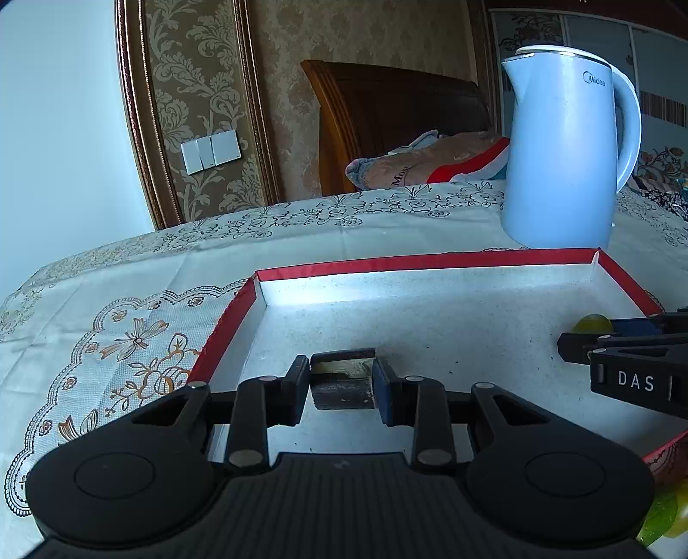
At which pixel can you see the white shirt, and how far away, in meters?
not in this picture

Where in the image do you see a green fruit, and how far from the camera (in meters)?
(594, 323), 0.154 meters

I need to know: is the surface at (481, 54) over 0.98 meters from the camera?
yes

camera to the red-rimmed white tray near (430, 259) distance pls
0.249 meters

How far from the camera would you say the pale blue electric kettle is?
0.248 meters

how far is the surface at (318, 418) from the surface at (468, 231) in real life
0.288 meters

